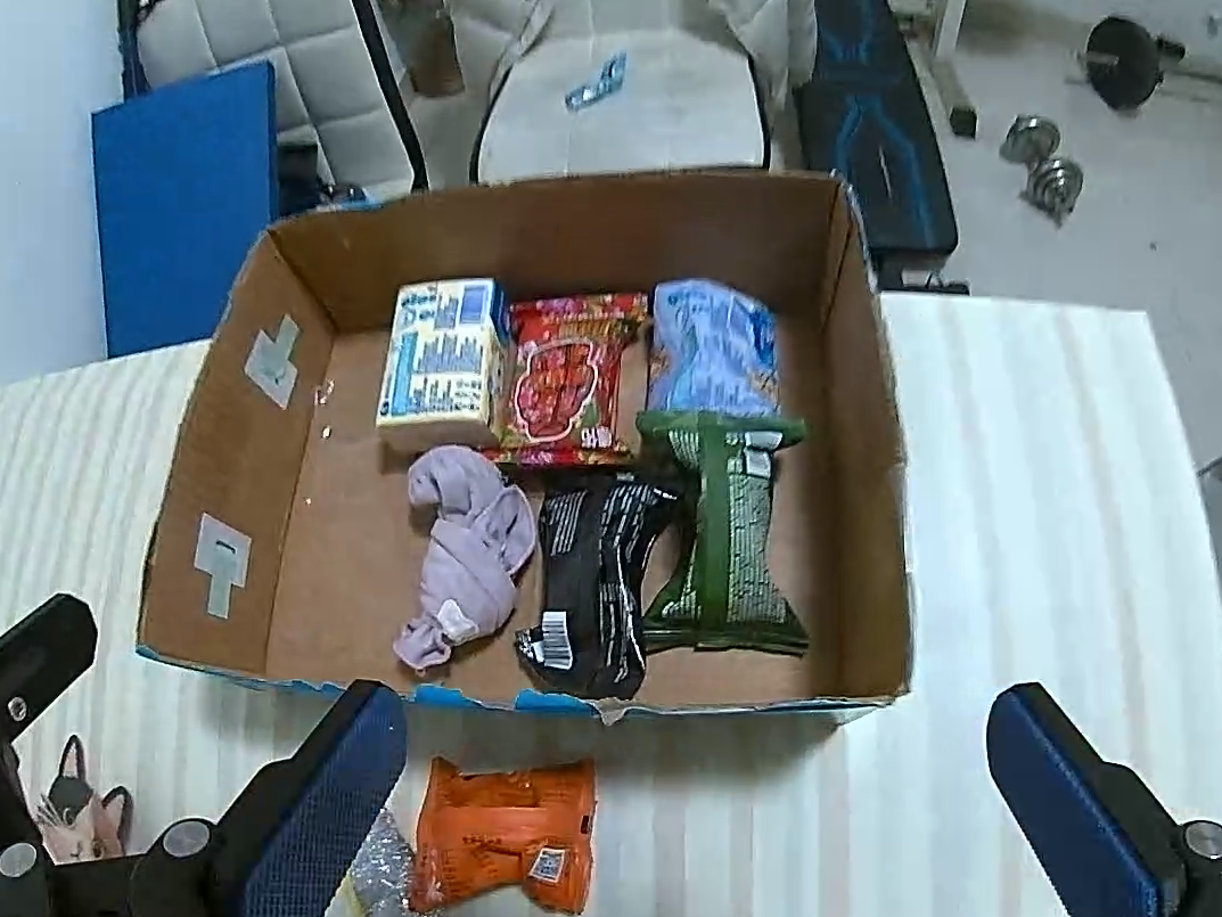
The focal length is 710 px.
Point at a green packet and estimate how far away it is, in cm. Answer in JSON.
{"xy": [721, 599], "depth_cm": 30.4}
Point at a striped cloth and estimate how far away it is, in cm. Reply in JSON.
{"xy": [822, 902], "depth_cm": 29.4}
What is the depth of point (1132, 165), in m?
1.426
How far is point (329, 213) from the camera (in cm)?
32.7
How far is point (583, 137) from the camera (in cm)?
89.6
